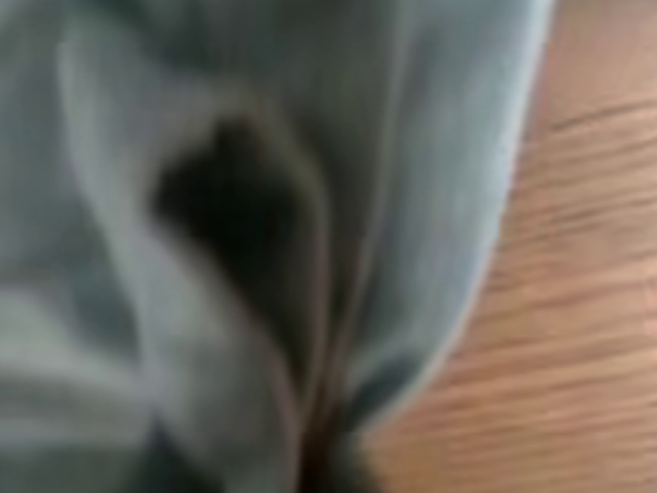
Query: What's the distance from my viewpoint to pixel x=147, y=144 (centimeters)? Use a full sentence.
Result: Pixel x=147, y=144 lies at roughly 7.7 centimeters from the camera.
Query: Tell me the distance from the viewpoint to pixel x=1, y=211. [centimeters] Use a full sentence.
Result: The estimated depth of pixel x=1, y=211 from the camera is 8.2 centimeters.
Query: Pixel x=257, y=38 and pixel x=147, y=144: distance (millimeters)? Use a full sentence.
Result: The distance separating pixel x=257, y=38 and pixel x=147, y=144 is roughly 12 millimeters.
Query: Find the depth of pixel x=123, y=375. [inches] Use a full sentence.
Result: The range from the camera to pixel x=123, y=375 is 3.5 inches.
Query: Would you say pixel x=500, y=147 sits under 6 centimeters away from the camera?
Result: No
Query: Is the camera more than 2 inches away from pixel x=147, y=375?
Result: Yes
